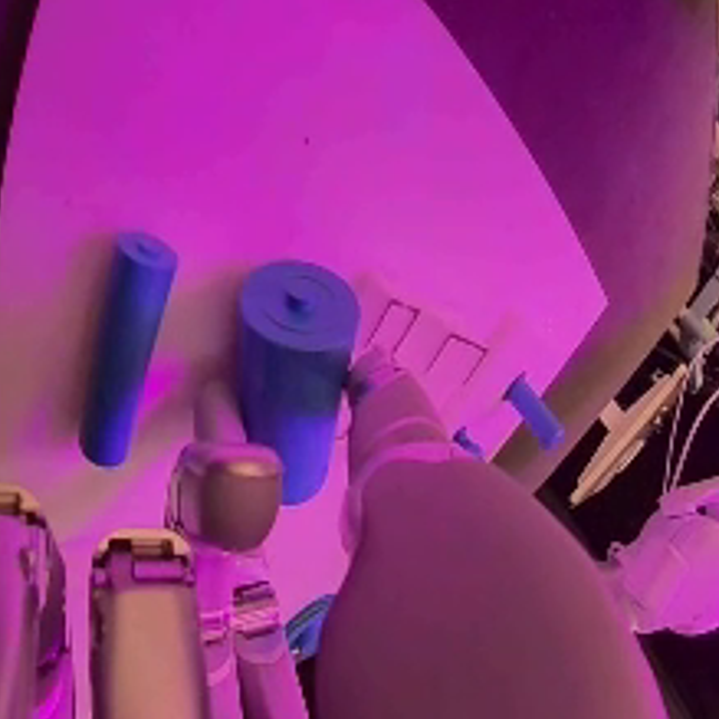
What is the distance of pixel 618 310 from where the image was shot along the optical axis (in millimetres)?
393

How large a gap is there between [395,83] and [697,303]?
1.459 meters

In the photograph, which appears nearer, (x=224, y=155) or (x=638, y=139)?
(x=224, y=155)

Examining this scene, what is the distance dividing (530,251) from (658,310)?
0.415 metres

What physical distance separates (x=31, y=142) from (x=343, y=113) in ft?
0.245

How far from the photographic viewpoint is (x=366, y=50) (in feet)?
0.357

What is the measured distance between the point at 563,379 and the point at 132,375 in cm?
39.1

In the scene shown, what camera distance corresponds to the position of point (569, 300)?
289 mm

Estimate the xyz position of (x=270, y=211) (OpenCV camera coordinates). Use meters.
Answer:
(-0.023, -0.033, 0.118)

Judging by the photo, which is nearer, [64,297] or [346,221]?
[64,297]

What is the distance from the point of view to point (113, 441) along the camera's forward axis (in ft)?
0.333

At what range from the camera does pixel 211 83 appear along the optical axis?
3.54 inches

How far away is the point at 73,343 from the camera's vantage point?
0.097 m

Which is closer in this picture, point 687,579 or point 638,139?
point 638,139

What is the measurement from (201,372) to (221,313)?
17 mm

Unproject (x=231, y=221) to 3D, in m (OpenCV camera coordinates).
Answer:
(-0.032, -0.030, 0.112)

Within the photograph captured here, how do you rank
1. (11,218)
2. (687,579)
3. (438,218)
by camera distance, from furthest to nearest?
(687,579)
(438,218)
(11,218)

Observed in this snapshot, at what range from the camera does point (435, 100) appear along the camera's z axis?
131 millimetres

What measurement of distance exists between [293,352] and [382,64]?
0.067 meters

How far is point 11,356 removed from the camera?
3.40 inches

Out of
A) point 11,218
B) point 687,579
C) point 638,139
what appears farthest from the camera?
point 687,579

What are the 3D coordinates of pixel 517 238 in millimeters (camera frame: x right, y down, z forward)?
(73, -48, 204)

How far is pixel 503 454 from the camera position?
0.421m
